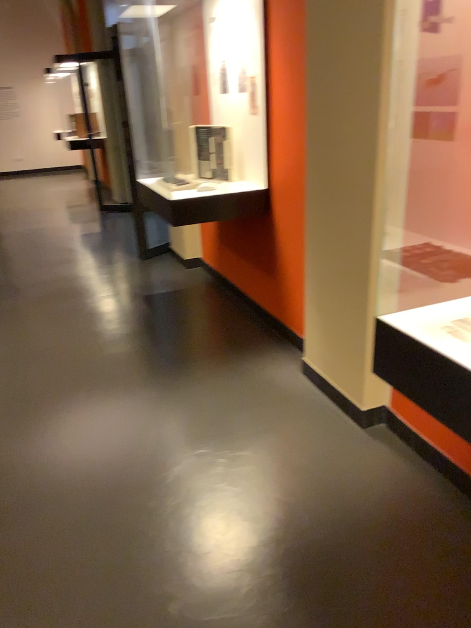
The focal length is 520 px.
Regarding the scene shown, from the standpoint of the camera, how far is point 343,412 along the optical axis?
2.41 metres

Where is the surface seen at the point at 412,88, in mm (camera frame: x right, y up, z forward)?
(380, 469, 1111)

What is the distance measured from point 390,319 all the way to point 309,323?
4.13 feet

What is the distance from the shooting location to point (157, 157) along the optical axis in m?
4.65

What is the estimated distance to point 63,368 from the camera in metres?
2.99

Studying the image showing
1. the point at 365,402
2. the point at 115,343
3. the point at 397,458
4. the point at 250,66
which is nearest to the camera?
the point at 397,458

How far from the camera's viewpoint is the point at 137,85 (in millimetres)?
4566

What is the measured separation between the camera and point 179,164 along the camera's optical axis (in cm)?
364

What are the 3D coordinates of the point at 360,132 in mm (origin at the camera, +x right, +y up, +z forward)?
(461, 639, 1897)

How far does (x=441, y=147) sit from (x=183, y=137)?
7.25 feet

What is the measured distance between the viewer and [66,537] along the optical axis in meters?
1.80

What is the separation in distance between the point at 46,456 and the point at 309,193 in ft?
5.24

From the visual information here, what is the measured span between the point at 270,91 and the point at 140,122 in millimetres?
2209

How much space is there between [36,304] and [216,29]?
234 centimetres

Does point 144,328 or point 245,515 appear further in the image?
point 144,328

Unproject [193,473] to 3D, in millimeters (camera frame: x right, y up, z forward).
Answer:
(-163, -668, 2084)

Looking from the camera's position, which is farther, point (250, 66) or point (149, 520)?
point (250, 66)

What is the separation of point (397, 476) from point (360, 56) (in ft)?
5.09

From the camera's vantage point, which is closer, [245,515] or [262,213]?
[245,515]

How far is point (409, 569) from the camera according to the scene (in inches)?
63.7

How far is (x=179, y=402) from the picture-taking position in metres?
2.59

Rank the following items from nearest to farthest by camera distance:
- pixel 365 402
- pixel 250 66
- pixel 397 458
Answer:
1. pixel 397 458
2. pixel 365 402
3. pixel 250 66

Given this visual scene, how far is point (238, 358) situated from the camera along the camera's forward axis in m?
2.98
